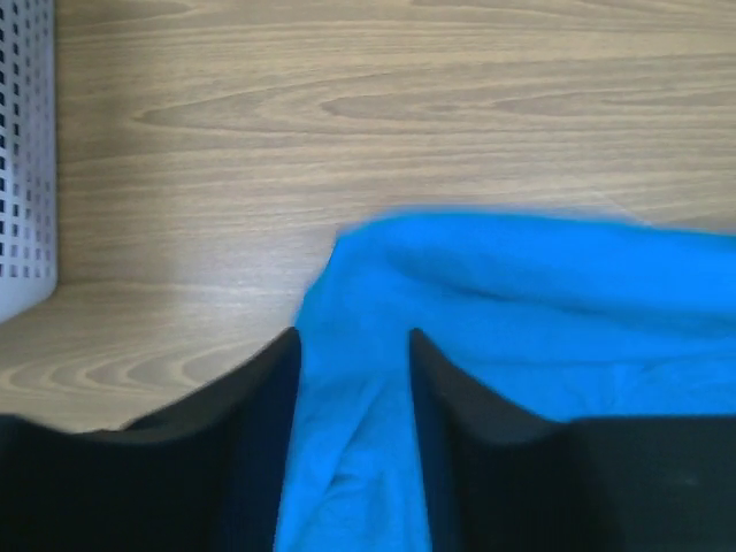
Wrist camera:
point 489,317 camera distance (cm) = 29.3
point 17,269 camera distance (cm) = 23.3
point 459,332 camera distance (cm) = 29.2
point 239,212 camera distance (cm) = 29.4
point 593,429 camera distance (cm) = 3.2
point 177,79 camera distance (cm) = 29.3
